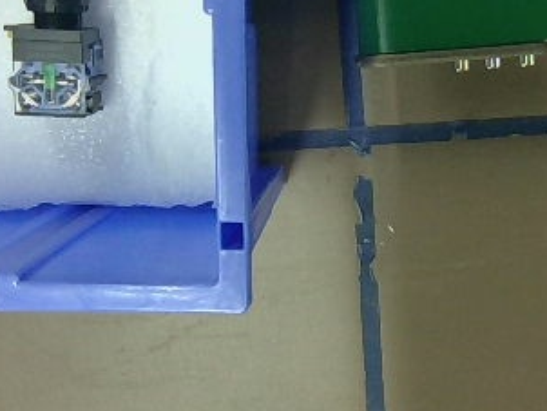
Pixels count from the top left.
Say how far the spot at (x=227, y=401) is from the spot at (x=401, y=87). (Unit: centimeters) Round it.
20 centimeters or so.
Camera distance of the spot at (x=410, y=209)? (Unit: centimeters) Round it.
Roughly 44 centimeters.
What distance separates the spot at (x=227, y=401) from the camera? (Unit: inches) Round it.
The camera is 19 inches from the spot at (x=227, y=401).
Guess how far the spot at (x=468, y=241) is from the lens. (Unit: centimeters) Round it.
About 44 centimeters.
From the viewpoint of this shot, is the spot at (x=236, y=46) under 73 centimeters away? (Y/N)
Y
